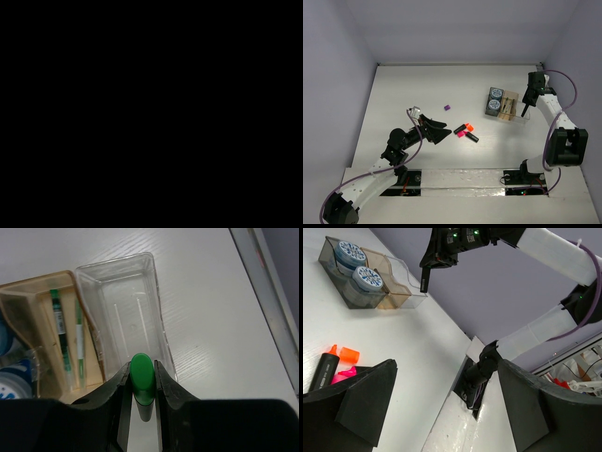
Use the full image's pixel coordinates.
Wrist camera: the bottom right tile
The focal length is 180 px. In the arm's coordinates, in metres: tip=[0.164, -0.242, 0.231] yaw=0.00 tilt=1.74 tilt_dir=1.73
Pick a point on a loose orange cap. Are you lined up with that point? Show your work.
Loose orange cap: at (349, 355)
Spot straight below the gripper: (340, 449)
Gap right in the picture ≈ -0.060 m (measured parallel to the ground, though from here the point appears right of the landing spot)
Gap up in the picture ≈ 0.140 m
Picture right, in the arm's axes = (cos(yaw), sin(yaw)) = (cos(0.00), sin(0.00)) = (1.000, 0.000)
Picture up, in the arm's axes = (-sin(yaw), cos(yaw)) = (0.000, 1.000)
Move = gap right × picture right + gap up × picture up = -0.060 × (1.000, 0.000) + 0.140 × (0.000, 1.000) = (-0.060, 0.140) m
Target = tip + move = (0.164, -0.242) + (-0.060, 0.140) = (0.104, -0.102) m
Distance to move = √((-0.060)² + 0.140²) = 0.152 m
Lined up (within 0.02 m)? 0.152 ≥ 0.02, so no
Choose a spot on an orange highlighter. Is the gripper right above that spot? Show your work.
Orange highlighter: at (325, 369)
Spot straight below the gripper: (340, 449)
Gap right in the picture ≈ -0.076 m
Gap up in the picture ≈ 0.093 m
Picture right, in the arm's axes = (cos(yaw), sin(yaw)) = (cos(0.00), sin(0.00)) = (1.000, 0.000)
Picture up, in the arm's axes = (-sin(yaw), cos(yaw)) = (0.000, 1.000)
Move = gap right × picture right + gap up × picture up = -0.076 × (1.000, 0.000) + 0.093 × (0.000, 1.000) = (-0.076, 0.093) m
Target = tip + move = (0.164, -0.242) + (-0.076, 0.093) = (0.088, -0.149) m
Distance to move = √((-0.076)² + 0.093²) = 0.120 m
Lined up (within 0.02 m)? 0.120 ≥ 0.02, so no
